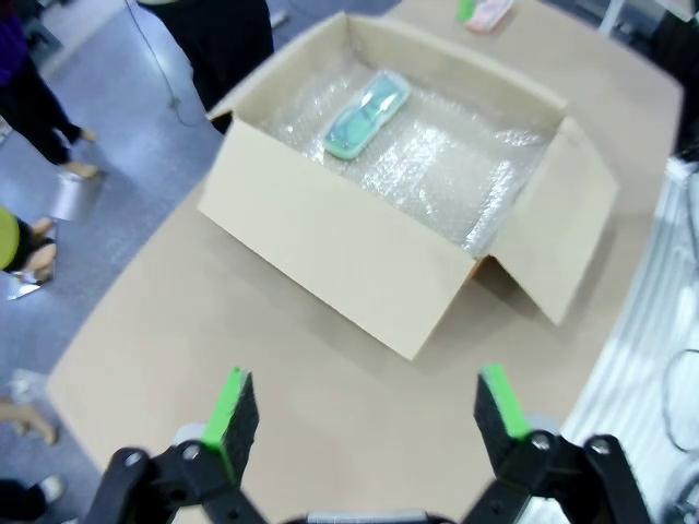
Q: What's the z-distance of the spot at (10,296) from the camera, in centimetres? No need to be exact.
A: about 146 cm
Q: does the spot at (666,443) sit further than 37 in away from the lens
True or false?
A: false
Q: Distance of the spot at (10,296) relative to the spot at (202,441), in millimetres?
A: about 2144 mm
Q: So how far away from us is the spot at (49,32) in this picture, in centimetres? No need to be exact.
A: about 201 cm
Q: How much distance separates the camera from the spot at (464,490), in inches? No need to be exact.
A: about 15 in
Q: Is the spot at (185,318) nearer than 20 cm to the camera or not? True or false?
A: false
